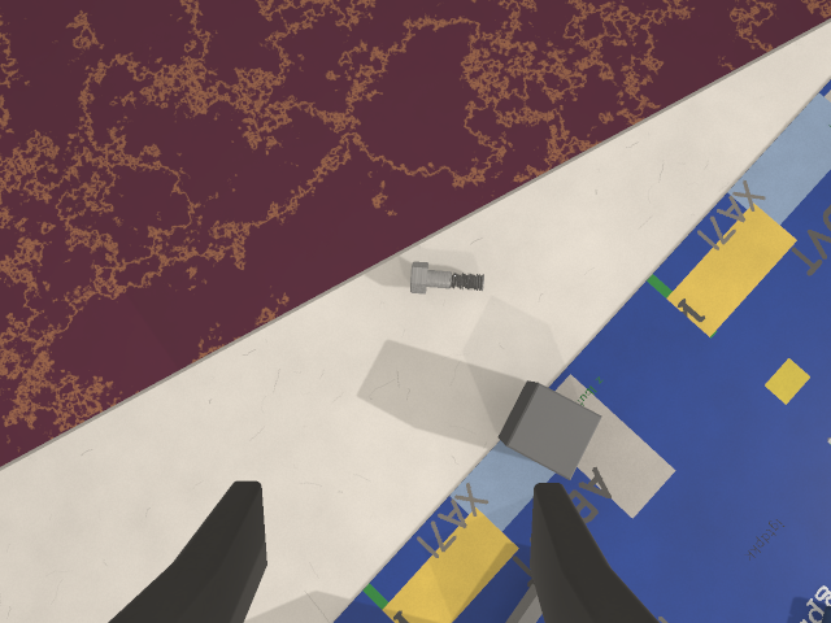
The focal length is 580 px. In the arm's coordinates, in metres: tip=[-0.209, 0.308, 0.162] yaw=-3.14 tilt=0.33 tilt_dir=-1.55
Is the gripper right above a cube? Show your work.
Cube: pixel (549, 428)
Going straight down, the gripper lands at: (415, 435)
Offset right in the picture ≈ 0.054 m
Offset up in the picture ≈ 0.007 m
Picture right, in the arm's axes = (cos(yaw), sin(yaw)) = (cos(-3.14), sin(-3.14)) = (-1.000, -0.002)
Picture up, in the arm's axes = (-sin(yaw), cos(yaw)) = (0.002, -1.000)
Move = offset right × picture right + offset up × picture up = 0.054 × (-1.000, -0.002) + 0.007 × (0.002, -1.000) = (-0.054, -0.007) m
Goal = tip + move = (-0.209, 0.308) + (-0.054, -0.007) = (-0.263, 0.301) m
Distance to move = √((-0.054)² + (-0.007)²) = 0.054 m
Lined up (within 0.02 m)? 0.054 ≥ 0.02, so no
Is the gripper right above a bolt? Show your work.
Bolt: pixel (442, 279)
Going straight down, the gripper lands at: (415, 435)
Offset right in the picture ≈ 0.012 m
Offset up in the picture ≈ 0.069 m
Picture right, in the arm's axes = (cos(yaw), sin(yaw)) = (cos(-3.14), sin(-3.14)) = (-1.000, -0.002)
Picture up, in the arm's axes = (-sin(yaw), cos(yaw)) = (0.002, -1.000)
Move = offset right × picture right + offset up × picture up = 0.012 × (-1.000, -0.002) + 0.069 × (0.002, -1.000) = (-0.012, -0.069) m
Goal = tip + move = (-0.209, 0.308) + (-0.012, -0.069) = (-0.221, 0.239) m
Distance to move = √((-0.012)² + (-0.069)²) = 0.070 m
Lined up (within 0.02 m)? 0.070 ≥ 0.02, so no
